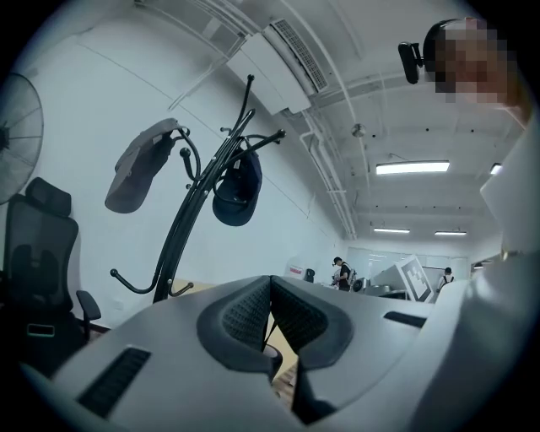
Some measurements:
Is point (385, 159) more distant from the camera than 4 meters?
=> nope
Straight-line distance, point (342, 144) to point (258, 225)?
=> roughly 2.54 meters
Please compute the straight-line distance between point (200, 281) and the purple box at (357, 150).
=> not in the image
